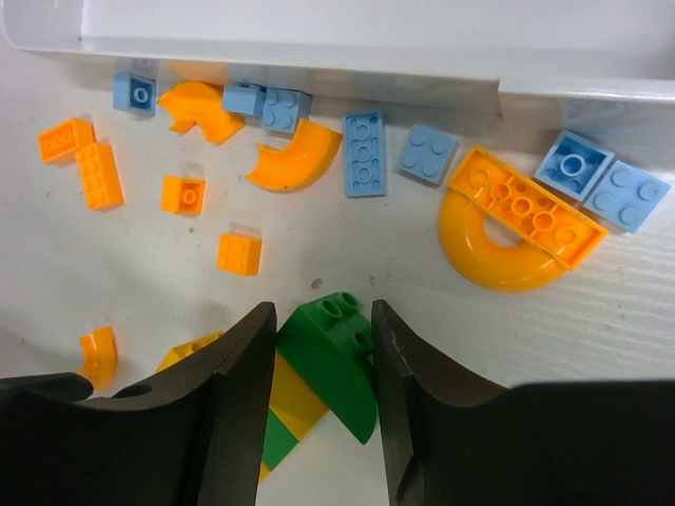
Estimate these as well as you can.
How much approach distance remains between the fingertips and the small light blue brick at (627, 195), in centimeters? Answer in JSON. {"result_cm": 0.8}
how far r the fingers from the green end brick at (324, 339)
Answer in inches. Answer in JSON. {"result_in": 0.6}
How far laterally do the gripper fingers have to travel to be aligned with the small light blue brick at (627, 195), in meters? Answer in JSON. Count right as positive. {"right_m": 0.088}
